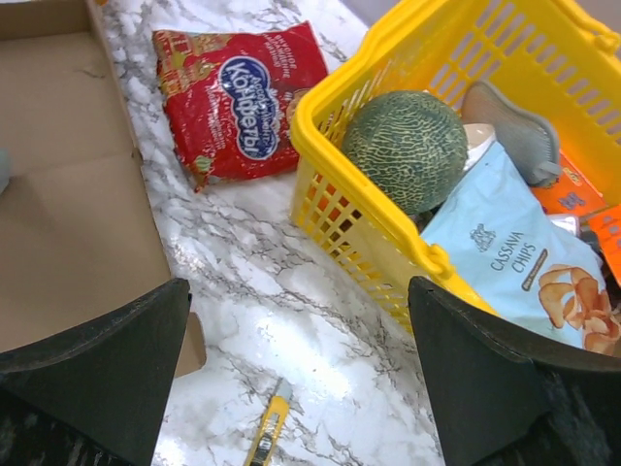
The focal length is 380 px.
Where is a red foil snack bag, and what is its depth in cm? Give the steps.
Position in the image: (234, 87)
Opposite edges: (235, 34), (261, 176)
Size in the image = √((261 - 235)² + (176 - 34)²) = 144 px
Physical size ≈ 18.0 cm
Depth = focal length · physical size / size in the image = 380 · 18.0 / 144 = 47.5 cm
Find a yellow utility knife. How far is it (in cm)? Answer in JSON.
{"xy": [273, 421], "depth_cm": 43.5}
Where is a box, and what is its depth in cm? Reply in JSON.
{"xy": [82, 252], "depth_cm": 39.8}
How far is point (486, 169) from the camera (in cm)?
41.5
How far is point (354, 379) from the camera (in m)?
0.474
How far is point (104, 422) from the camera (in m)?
0.089
